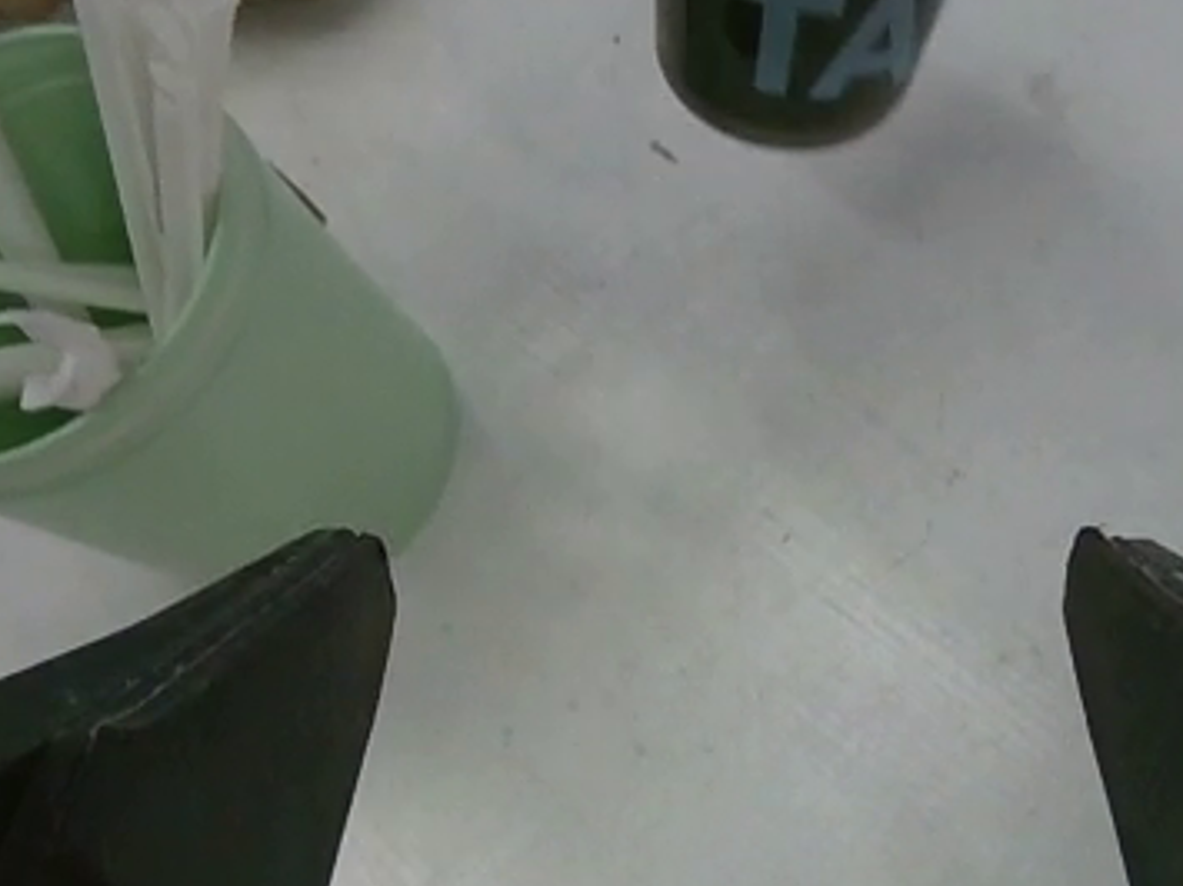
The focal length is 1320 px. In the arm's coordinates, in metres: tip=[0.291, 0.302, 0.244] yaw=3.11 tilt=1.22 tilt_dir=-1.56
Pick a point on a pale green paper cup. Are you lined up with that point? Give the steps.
Pale green paper cup: pixel (291, 411)
Going straight down, the gripper lands at: (809, 704)
Error right in the picture ~ -0.120 m
Error up in the picture ~ 0.061 m
Picture right, in the arm's axes = (cos(yaw), sin(yaw)) = (cos(3.11), sin(3.11)) = (-1.000, 0.032)
Picture up, in the arm's axes = (-sin(yaw), cos(yaw)) = (-0.032, -1.000)
Move = error right * picture right + error up * picture up = -0.120 * (-1.000, 0.032) + 0.061 * (-0.032, -1.000) = (0.118, -0.065) m
New position = tip + move = (0.291, 0.302) + (0.118, -0.065) = (0.409, 0.237) m
Distance to move = sqrt(0.118**2 + (-0.065)**2) = 0.135 m
Lined up (within 0.02 m)? 0.135 >= 0.02, so no
